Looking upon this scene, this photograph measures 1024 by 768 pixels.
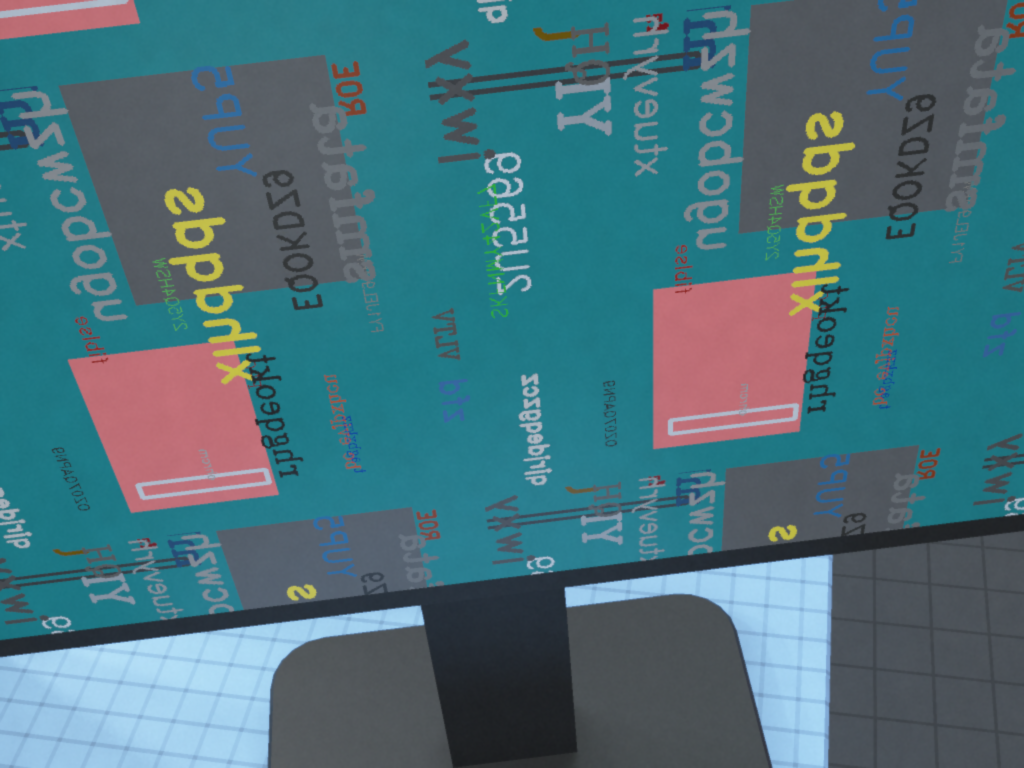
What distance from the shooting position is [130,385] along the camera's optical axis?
1.345 ft

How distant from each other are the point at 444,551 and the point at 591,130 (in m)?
0.18

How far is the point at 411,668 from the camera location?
2.090 feet

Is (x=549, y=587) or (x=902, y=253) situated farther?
(x=549, y=587)

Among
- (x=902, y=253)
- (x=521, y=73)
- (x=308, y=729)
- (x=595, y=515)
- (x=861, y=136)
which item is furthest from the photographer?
(x=308, y=729)

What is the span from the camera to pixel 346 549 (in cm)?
47.3

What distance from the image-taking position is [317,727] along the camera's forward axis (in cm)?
61.8

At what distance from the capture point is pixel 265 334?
401mm

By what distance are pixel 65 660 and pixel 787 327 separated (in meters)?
0.42

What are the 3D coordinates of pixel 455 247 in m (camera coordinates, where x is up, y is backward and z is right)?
(0.039, -0.386, -0.016)

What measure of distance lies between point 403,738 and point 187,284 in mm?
296

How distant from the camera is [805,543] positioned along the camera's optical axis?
496 mm

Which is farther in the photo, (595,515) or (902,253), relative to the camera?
(595,515)

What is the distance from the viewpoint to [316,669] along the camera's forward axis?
0.64m

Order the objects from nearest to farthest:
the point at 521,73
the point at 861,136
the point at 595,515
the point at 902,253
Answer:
the point at 521,73 < the point at 861,136 < the point at 902,253 < the point at 595,515

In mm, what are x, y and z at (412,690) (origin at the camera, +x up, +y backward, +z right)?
(-141, -628, -46)

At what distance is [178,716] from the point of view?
639 mm

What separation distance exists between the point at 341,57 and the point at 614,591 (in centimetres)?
39.0

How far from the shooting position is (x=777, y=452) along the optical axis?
1.507ft

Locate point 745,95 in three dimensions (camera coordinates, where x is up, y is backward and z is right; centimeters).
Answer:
(7.6, -36.0, 6.2)

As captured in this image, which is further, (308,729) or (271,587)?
(308,729)

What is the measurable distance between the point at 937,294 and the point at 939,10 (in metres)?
0.10

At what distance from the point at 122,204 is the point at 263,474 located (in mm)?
112
